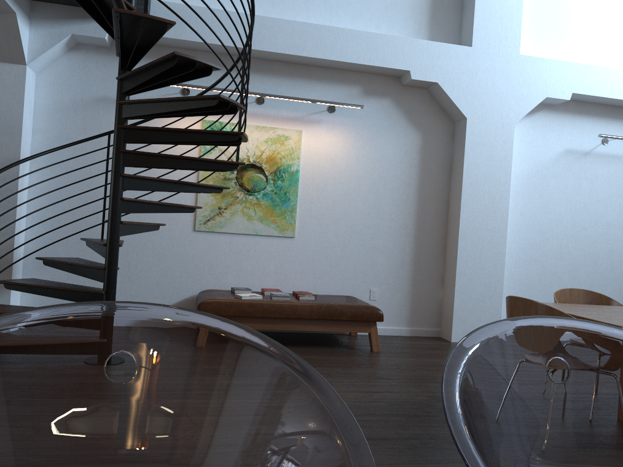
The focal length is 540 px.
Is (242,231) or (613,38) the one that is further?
(613,38)

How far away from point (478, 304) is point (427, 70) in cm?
271

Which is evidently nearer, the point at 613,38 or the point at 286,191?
the point at 286,191

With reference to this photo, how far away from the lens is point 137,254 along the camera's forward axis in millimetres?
5756

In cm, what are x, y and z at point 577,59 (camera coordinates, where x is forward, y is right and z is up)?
(677, 331, 216)

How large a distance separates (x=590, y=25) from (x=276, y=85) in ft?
13.3

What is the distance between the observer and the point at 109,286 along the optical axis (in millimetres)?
4259

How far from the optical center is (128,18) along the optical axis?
3447 millimetres

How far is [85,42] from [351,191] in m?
3.20

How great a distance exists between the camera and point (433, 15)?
6.38 m

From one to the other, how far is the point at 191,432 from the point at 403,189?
19.2ft

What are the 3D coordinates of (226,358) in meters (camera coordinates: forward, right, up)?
(0.67, -0.11, -0.16)

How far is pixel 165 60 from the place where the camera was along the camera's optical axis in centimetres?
365

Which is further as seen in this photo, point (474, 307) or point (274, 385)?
point (474, 307)

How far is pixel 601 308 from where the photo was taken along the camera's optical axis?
12.0 feet

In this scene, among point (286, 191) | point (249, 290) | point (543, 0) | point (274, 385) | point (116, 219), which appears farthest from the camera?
point (543, 0)

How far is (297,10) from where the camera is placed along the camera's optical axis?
6.06 metres

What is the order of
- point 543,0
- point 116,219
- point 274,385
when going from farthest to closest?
point 543,0
point 116,219
point 274,385

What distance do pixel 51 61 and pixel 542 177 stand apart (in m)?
5.69

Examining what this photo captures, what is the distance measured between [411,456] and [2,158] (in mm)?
4608

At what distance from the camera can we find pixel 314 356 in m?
4.98

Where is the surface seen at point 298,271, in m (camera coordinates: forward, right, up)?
(6.10, -0.14, -0.43)

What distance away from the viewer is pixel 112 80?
5680mm
